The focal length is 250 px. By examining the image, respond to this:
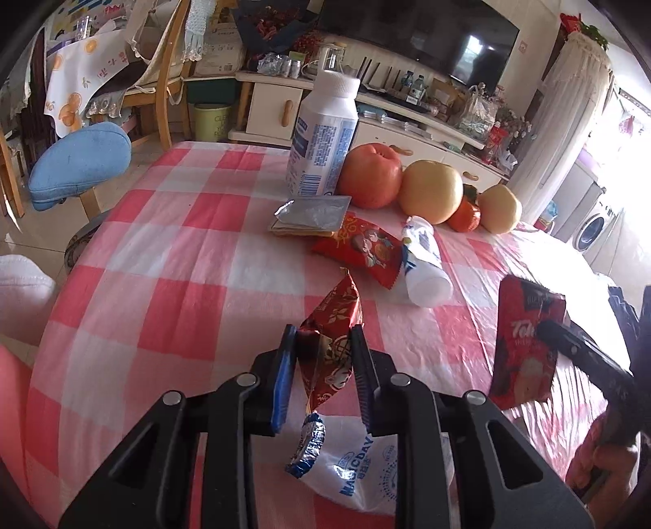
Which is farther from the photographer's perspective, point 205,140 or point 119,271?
point 205,140

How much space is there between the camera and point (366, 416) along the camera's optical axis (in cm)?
7.0

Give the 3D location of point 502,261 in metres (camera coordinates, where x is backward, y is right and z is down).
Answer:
(-0.295, 0.251, -0.012)

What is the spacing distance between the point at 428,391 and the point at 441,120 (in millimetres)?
1604

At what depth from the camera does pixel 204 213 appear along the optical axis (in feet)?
0.681

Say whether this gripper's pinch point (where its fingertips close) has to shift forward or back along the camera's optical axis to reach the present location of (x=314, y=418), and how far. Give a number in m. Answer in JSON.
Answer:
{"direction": "back", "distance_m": 0.026}

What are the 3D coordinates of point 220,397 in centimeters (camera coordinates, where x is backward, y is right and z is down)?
(-6.7, -3.4, 4.0)

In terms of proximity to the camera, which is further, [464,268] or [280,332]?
[464,268]

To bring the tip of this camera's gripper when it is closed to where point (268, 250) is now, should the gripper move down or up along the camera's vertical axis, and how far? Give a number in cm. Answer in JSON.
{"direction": "up", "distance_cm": 5.0}

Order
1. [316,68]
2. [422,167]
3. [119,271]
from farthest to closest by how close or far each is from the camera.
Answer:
[316,68] → [422,167] → [119,271]

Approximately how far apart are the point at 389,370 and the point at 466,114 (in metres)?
1.577

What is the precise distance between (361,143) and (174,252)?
1240 millimetres

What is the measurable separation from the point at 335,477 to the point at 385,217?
24.9cm

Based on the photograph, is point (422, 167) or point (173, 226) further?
point (422, 167)

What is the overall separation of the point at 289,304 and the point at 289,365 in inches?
3.10

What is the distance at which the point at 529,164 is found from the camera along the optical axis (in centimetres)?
118.5

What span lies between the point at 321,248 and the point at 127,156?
515mm

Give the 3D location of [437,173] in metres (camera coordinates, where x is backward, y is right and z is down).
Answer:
(-0.242, 0.120, -0.105)

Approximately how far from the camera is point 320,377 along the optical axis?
110 millimetres

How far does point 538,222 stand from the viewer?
148.0 cm

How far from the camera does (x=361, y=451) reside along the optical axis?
0.340ft

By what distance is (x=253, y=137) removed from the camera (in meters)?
1.125

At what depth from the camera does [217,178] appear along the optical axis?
248 millimetres

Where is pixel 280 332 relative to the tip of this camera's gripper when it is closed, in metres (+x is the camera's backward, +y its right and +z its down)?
(-0.024, -0.030, 0.006)

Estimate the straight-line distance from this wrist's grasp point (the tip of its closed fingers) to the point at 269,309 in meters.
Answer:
0.051

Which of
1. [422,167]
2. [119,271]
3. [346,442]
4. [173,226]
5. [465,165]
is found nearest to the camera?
[346,442]

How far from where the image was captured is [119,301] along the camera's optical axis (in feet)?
0.427
